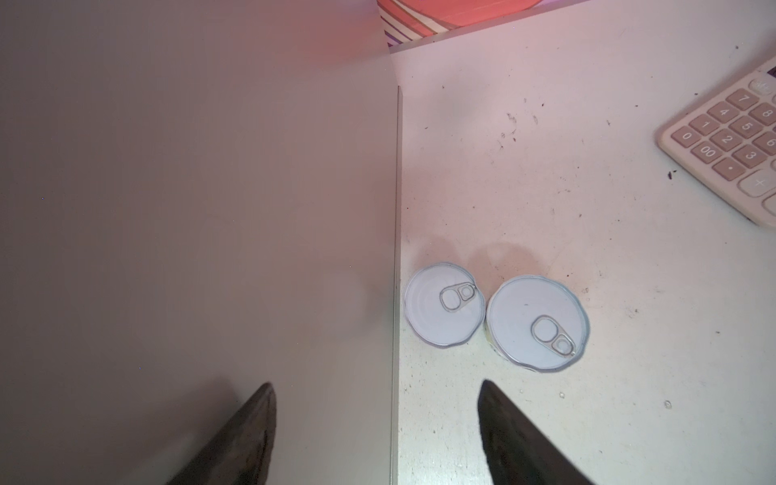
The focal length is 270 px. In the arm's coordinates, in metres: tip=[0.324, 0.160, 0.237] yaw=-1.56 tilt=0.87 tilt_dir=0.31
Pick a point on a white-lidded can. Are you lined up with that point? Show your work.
White-lidded can: at (443, 297)
Spot straight below the gripper: (437, 364)
Offset right in the picture ≈ 0.017 m
Offset up in the picture ≈ 0.057 m
Picture right, in the arm's axes = (cos(yaw), sin(yaw)) = (cos(-1.56), sin(-1.56)) = (0.011, -1.000)
Picture up, in the arm's axes = (-sin(yaw), cos(yaw)) = (1.000, 0.011)
Move = offset right * picture right + offset up * picture up = 0.017 * (0.011, -1.000) + 0.057 * (1.000, 0.011) = (0.057, -0.016) m
Goal = tip + move = (0.324, 0.160) + (0.057, -0.016) = (0.381, 0.144) m
Distance to move = sqrt(0.057^2 + (-0.016)^2) = 0.059 m
Lined up (within 0.02 m)? 0.059 >= 0.02, so no
